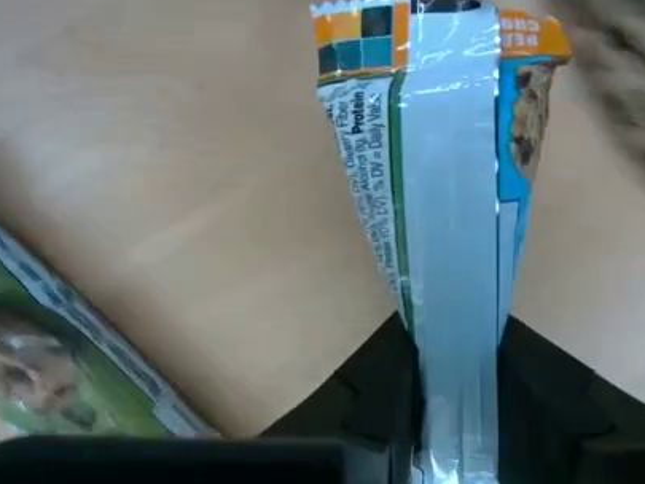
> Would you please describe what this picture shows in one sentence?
A black gripper holds a shiny snack wrapper above a light tan surface, with part of a green package visible at the lower left.
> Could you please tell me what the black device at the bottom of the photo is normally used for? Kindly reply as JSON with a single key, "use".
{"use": "gripping and picking up objects"}
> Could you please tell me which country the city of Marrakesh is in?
Morocco
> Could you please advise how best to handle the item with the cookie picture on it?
Grip it gently to avoid crushing it.
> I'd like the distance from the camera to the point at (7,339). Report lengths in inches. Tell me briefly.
Close to 4.7 inches.
